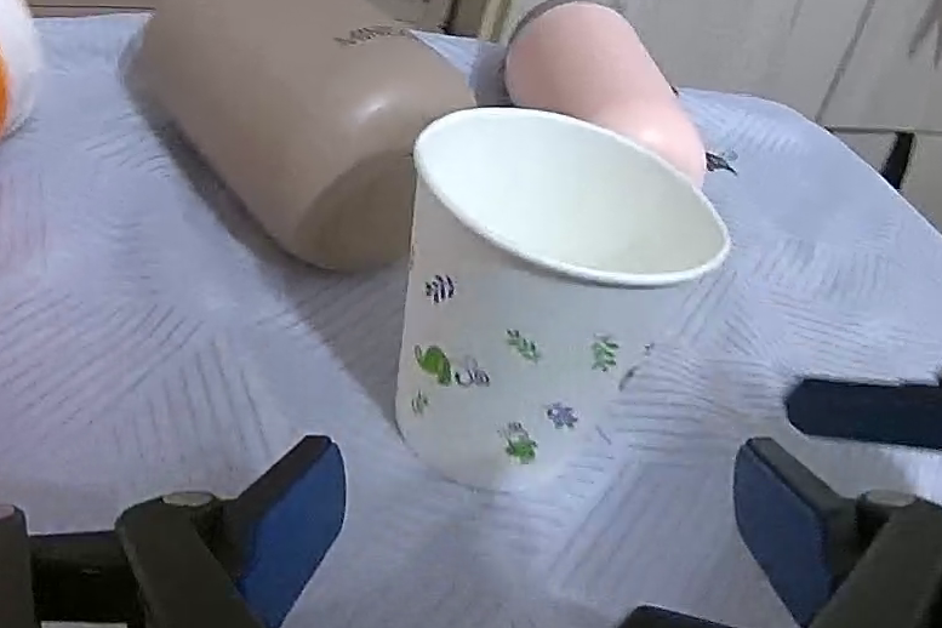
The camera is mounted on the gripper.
Operator: If the pink tumbler is pushed straight away from the taupe cup seen at <300, 93>, which way does the pink tumbler slide in the image, right or left?
Robot: Right
Operator: If the taupe cup seen at <300, 93> and the pink tumbler swapped places, would the taupe cup seen at <300, 93> end up farther left in the picture?
Robot: No
Operator: Towing the paper cup seen at <576, 312> and the pink tumbler away from the lens together, is the paper cup seen at <576, 312> the trailing one?
Robot: Yes
Operator: Which of the pink tumbler or the paper cup seen at <576, 312> has the larger y coordinate if y increases upward in the image?
Robot: The pink tumbler
Operator: If a grayscale depth render shows close things white and distant things black, which would be blacker, the pink tumbler or the paper cup seen at <576, 312>?
Robot: The pink tumbler
